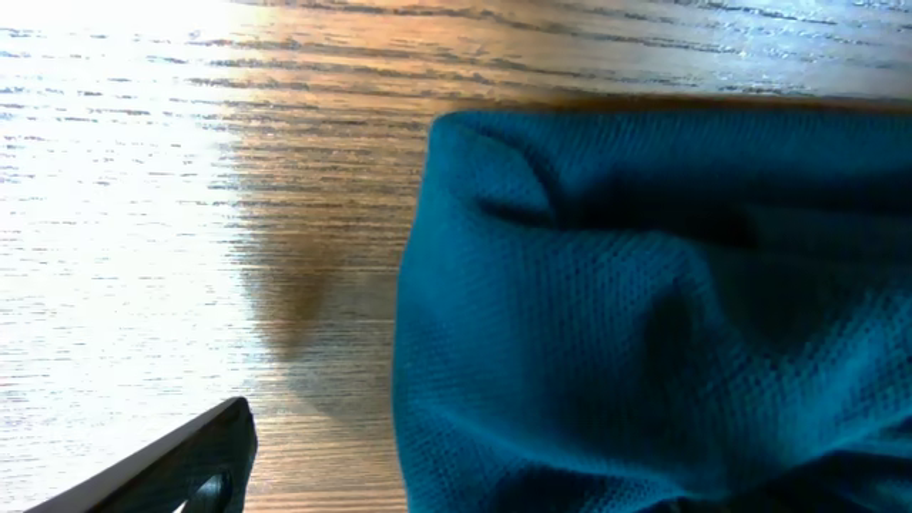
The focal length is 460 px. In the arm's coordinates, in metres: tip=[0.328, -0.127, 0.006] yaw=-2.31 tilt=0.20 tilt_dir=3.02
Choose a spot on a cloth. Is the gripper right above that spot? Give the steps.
Cloth: pixel (656, 314)
Spot straight below the gripper: (452, 421)
Error right in the picture ≈ 0.031 m
Error up in the picture ≈ 0.034 m
Picture right, in the arm's axes = (cos(yaw), sin(yaw)) = (cos(-2.31), sin(-2.31)) = (-0.674, -0.739)
Picture up, in the arm's axes = (-sin(yaw), cos(yaw)) = (0.739, -0.674)
Move = error right × picture right + error up × picture up = 0.031 × (-0.674, -0.739) + 0.034 × (0.739, -0.674) = (0.004, -0.046) m
Target = tip + move = (0.328, -0.127) + (0.004, -0.046) = (0.332, -0.173) m
Length of the move = √(0.004² + (-0.046)²) = 0.046 m
Lined up (within 0.02 m)? 0.046 ≥ 0.02, so no
